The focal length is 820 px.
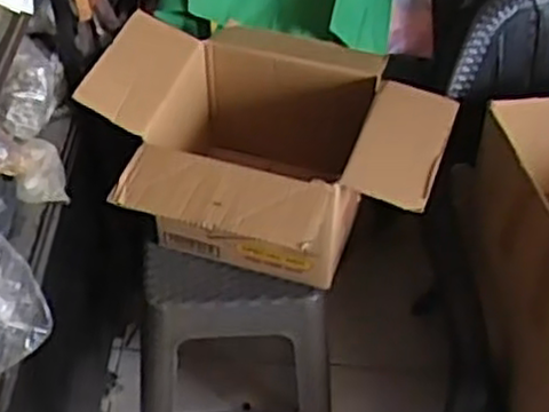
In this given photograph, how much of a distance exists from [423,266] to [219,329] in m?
0.604

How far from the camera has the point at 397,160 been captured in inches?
42.80

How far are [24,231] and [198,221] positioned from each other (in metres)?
0.217

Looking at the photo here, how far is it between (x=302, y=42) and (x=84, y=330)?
0.636 m

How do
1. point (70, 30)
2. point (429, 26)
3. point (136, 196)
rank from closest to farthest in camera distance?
point (136, 196), point (70, 30), point (429, 26)

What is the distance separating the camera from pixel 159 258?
1.245 metres

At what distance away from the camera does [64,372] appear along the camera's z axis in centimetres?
145.7

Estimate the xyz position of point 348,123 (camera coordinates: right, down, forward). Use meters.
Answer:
(0.117, -0.133, 1.317)

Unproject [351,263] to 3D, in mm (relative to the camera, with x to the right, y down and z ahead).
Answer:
(153, 114, 1665)

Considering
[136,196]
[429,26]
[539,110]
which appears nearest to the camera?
[136,196]

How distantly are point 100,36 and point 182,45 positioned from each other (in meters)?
0.124

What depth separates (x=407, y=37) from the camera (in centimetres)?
144.5

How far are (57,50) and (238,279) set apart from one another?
0.416 m

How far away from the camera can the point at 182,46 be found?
1215 millimetres

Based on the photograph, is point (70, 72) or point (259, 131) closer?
point (70, 72)

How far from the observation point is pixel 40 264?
1.042m

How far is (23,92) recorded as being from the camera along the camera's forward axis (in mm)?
1046

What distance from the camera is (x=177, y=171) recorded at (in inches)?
41.94

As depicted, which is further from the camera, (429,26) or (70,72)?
(429,26)

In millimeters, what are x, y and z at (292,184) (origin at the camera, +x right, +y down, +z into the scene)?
(22, -27, 1035)

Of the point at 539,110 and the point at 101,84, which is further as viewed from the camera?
the point at 539,110

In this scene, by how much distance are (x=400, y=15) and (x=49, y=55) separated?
2.126ft

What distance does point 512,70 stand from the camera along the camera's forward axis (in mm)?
1413
